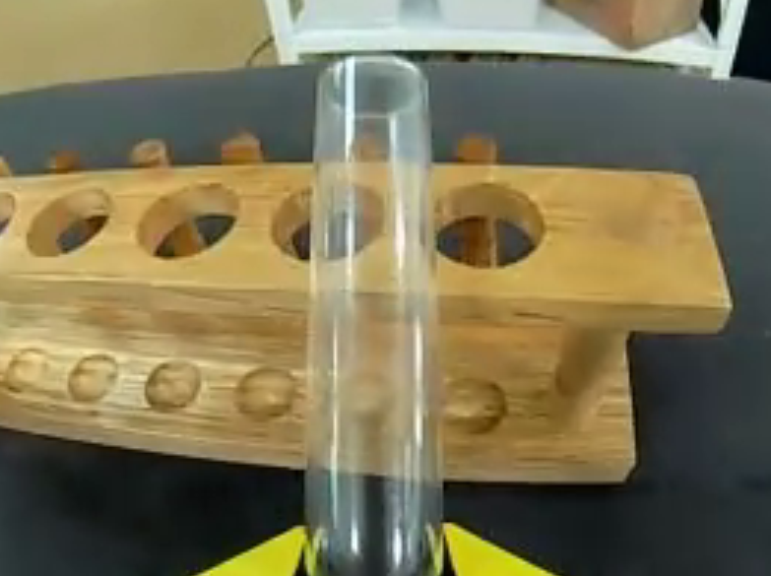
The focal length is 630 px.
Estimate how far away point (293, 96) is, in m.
0.29
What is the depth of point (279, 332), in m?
0.19
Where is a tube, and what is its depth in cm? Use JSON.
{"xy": [370, 438], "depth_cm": 9.6}
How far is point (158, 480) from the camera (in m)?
0.18
